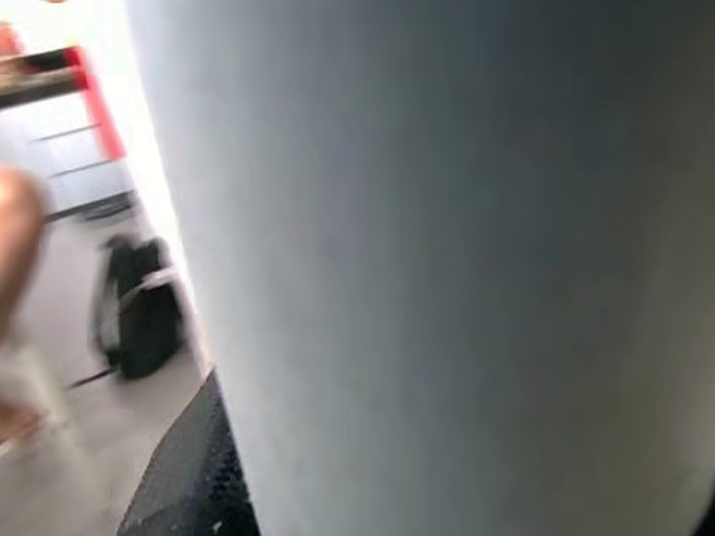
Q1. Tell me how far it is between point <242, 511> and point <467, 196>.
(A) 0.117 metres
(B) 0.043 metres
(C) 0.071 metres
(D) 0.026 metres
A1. (B) 0.043 metres

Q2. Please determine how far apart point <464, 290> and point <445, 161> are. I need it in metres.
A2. 0.014 metres

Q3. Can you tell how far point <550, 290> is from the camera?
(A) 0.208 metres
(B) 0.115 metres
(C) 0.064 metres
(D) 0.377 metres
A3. (C) 0.064 metres

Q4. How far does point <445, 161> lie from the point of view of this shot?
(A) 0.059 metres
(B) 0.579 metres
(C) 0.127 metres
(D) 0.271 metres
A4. (A) 0.059 metres

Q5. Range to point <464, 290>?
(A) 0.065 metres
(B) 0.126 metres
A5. (A) 0.065 metres

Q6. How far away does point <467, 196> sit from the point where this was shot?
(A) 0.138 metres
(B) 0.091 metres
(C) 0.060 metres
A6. (C) 0.060 metres

